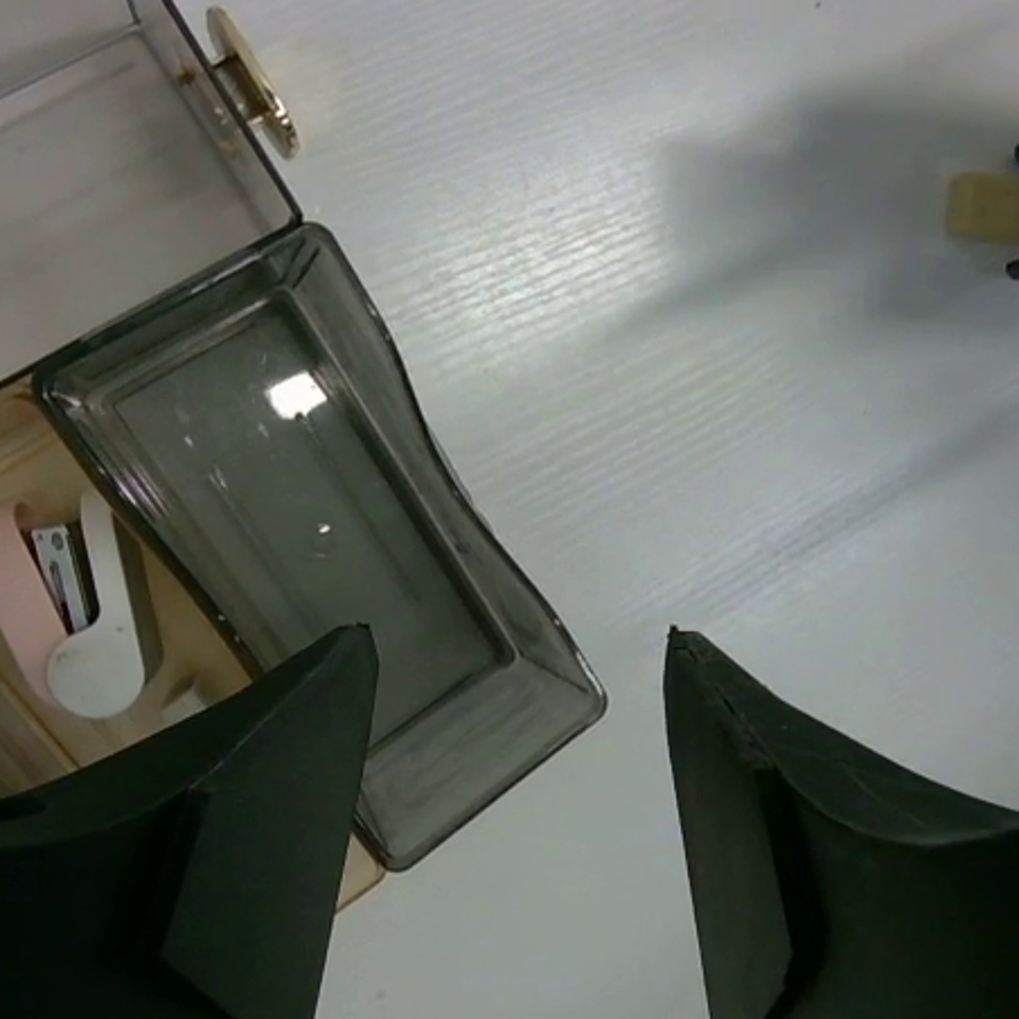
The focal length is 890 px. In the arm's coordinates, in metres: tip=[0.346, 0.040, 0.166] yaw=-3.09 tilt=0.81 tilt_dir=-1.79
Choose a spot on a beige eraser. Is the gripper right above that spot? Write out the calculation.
Beige eraser: at (990, 204)
Going straight down, the gripper lands at: (408, 553)
Error right in the image ≈ 0.235 m
Error up in the image ≈ 0.131 m
Image right, in the arm's axes = (cos(yaw), sin(yaw)) = (cos(-3.09), sin(-3.09)) = (-0.999, -0.052)
Image up, in the arm's axes = (-sin(yaw), cos(yaw)) = (0.052, -0.999)
Move = error right * image right + error up * image up = 0.235 * (-0.999, -0.052) + 0.131 * (0.052, -0.999) = (-0.228, -0.143) m
Target = tip + move = (0.346, 0.040) + (-0.228, -0.143) = (0.118, -0.103) m
Length of the move = sqrt((-0.228)^2 + (-0.143)^2) = 0.269 m
Lined up (within 0.02 m)? 0.269 >= 0.02, so no
